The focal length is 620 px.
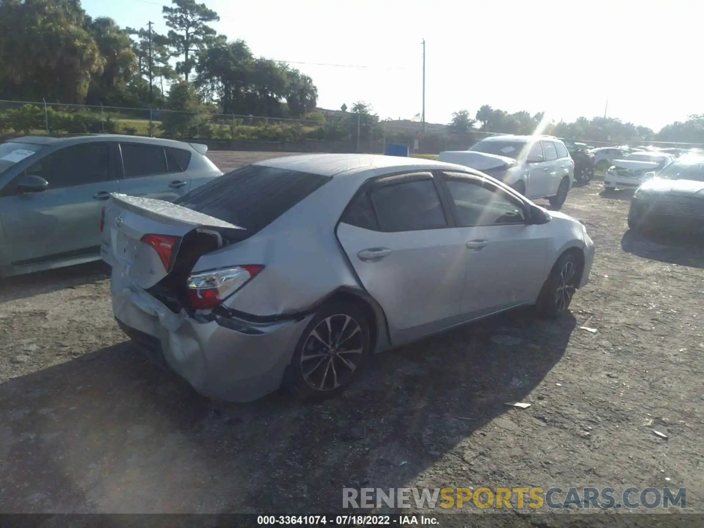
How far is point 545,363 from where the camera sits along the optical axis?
16.6 feet

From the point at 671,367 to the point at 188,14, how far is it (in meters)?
68.9

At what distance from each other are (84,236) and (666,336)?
6.03 m

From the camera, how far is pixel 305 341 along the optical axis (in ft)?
12.9

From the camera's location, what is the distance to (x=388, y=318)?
14.4 ft

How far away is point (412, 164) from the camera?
4.83 m

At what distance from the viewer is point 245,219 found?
13.3 feet

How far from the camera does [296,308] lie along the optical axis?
12.4 feet

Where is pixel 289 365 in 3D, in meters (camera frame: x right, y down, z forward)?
(-0.40, 0.64, 3.90)

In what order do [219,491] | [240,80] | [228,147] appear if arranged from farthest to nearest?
[240,80] > [228,147] > [219,491]

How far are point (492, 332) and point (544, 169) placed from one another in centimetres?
857

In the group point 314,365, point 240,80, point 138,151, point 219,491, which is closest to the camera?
point 219,491

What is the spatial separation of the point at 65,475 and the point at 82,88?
41216 mm

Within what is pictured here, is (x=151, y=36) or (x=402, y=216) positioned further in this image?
(x=151, y=36)

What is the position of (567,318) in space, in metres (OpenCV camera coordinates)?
(2.16, 0.54, 6.21)

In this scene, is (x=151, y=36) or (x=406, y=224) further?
(x=151, y=36)

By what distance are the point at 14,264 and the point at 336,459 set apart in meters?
4.45

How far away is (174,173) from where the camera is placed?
24.8 feet

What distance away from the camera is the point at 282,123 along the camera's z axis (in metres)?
37.1

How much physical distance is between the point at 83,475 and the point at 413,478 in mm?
1777

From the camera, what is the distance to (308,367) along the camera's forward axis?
13.2 feet

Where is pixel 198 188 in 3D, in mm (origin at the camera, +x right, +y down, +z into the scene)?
(-1231, -603, 4949)
